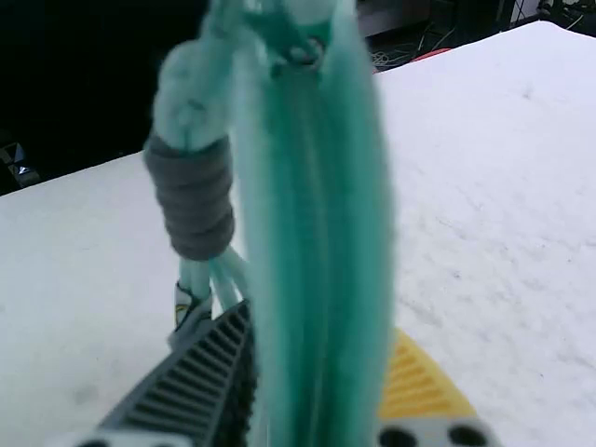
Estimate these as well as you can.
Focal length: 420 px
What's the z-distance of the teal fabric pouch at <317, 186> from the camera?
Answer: The teal fabric pouch at <317, 186> sits 0.102m from the camera.
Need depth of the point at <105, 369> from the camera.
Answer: The camera is separated from the point at <105, 369> by 0.279m.
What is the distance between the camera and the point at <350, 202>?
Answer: The distance between the lens and the point at <350, 202> is 0.103m.
